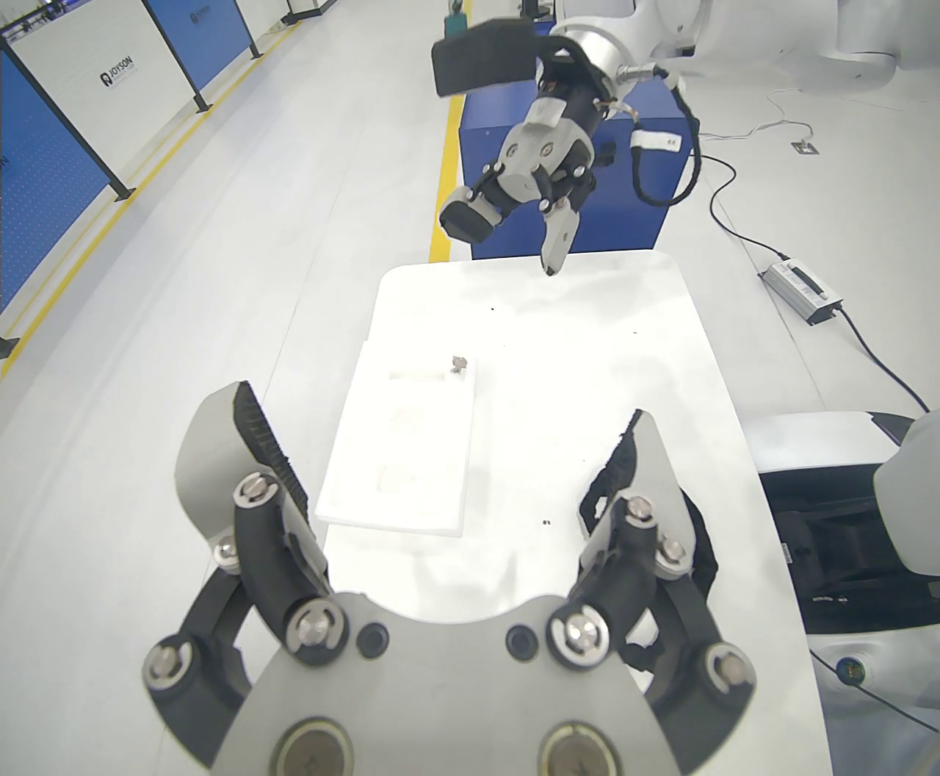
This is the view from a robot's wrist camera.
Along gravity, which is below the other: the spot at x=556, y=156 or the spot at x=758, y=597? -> the spot at x=758, y=597
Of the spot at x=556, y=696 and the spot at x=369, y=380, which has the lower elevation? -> the spot at x=369, y=380
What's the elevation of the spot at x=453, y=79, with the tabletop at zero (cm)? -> about 42.2 cm
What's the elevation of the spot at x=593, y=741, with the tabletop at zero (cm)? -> about 43.4 cm
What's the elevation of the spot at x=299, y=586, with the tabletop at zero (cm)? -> about 43.0 cm
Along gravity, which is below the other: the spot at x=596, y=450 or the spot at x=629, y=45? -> the spot at x=596, y=450
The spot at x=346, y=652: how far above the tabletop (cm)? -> about 43.4 cm
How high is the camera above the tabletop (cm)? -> about 50.1 cm
